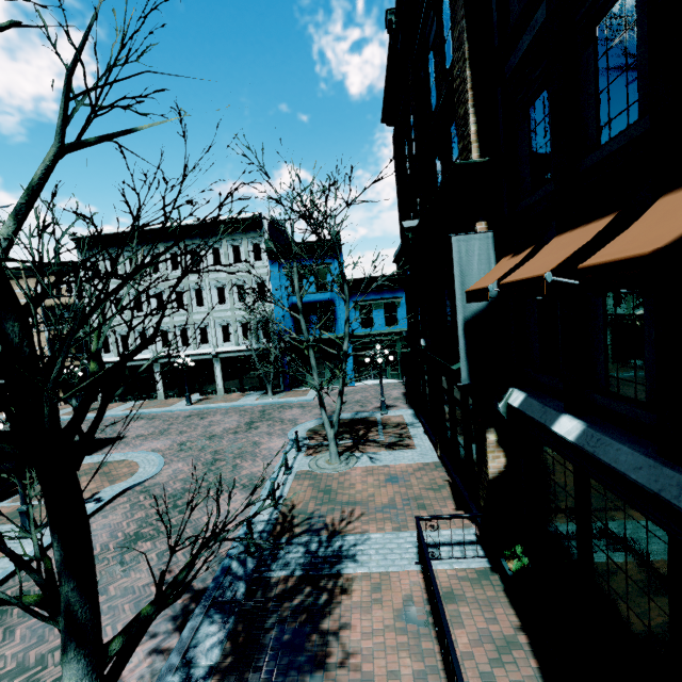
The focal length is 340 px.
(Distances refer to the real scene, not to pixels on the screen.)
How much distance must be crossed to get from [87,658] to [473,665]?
207 inches

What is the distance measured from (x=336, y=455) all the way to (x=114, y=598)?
7229mm

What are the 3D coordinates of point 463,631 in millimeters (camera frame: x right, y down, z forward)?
(2053, 4887, 5738)

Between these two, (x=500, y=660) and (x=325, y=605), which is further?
(x=325, y=605)

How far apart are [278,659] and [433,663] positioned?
8.11 feet

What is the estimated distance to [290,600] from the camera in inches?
264

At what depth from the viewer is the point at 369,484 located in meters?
10.9

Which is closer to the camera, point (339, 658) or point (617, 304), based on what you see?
point (617, 304)

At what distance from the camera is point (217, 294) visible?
87.8 ft

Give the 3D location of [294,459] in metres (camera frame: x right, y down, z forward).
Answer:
(-1.81, 4.64, 13.32)

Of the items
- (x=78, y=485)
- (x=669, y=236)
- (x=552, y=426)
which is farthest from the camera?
(x=552, y=426)

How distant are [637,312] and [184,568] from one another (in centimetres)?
548

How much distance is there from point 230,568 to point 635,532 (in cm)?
759

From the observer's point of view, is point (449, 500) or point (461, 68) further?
point (449, 500)

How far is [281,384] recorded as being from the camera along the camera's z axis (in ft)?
88.6

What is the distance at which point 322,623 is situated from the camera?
20.1 feet

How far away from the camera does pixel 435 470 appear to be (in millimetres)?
11430

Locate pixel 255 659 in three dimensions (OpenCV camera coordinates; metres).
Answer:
(-1.41, 5.24, 5.61)

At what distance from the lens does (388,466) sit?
1208 centimetres

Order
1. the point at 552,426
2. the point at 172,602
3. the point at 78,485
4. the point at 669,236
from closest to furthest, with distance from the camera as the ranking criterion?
the point at 669,236, the point at 78,485, the point at 172,602, the point at 552,426

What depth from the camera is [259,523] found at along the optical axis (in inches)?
367

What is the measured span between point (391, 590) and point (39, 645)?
668 cm

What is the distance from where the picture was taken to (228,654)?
226 inches
